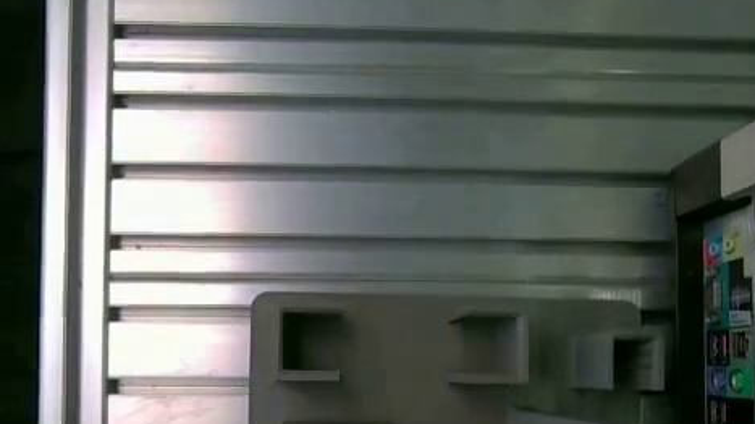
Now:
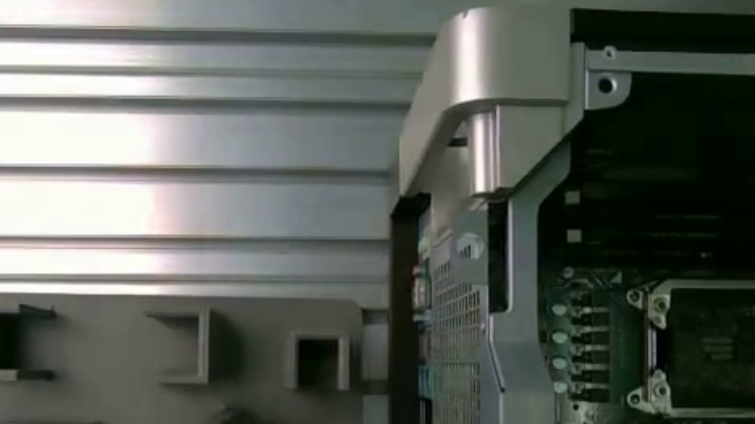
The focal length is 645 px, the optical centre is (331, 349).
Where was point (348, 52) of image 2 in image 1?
[622, 56]
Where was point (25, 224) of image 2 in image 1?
[305, 224]
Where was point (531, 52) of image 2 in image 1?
out of view
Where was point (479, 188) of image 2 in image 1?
out of view
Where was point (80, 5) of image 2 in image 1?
[357, 6]
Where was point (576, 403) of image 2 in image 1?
out of view
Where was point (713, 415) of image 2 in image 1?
out of view
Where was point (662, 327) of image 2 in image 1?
out of view
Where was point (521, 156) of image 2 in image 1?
out of view
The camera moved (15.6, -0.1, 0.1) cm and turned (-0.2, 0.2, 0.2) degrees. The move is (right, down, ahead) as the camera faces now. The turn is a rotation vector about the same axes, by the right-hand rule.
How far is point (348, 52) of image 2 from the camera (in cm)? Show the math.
Match in image 1: (622, 56)
Lens distortion: small
Corrected for the turn = (622, 56) rotated by (0.2, -0.2, -0.2) degrees = (619, 53)
Disparity in x = 619 - 348 = 271 px
Pixels from centre = 619 - 331 = 288 px
Depth = (focal length * move right - pixels from centre * move ahead) / disparity = (645 * 15.6 - 288 * 0.1) / 271 = (10062 - 28.8) / 271 = 10033.2 / 271 = 37.0 cm
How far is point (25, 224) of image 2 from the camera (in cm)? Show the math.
Match in image 1: (305, 224)
Lens distortion: small
Corrected for the turn = (305, 224) rotated by (0.2, -0.2, -0.2) degrees = (302, 222)
Disparity in x = 302 - 25 = 277 px
Pixels from centre = 302 - 331 = -29 px
Depth = (focal length * move right - pixels from centre * move ahead) / disparity = (645 * 15.6 - (-29) * 0.1) / 277 = (10062 - (-2.9)) / 277 = 10064.9 / 277 = 36.3 cm
